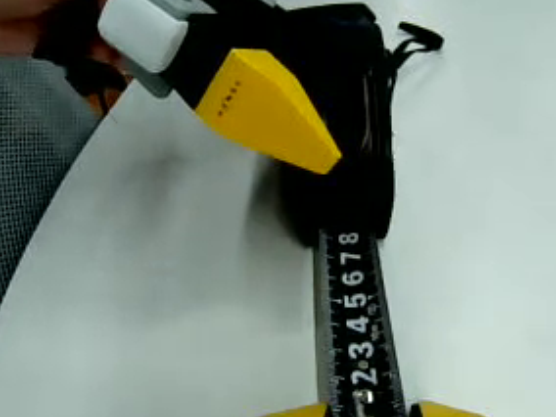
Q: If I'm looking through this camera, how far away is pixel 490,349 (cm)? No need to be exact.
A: 13
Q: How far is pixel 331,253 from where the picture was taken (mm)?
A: 167
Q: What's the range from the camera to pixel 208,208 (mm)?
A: 224
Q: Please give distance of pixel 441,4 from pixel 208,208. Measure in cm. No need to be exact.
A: 35
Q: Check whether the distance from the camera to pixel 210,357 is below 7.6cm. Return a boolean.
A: false
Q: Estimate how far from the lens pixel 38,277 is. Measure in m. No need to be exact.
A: 0.21
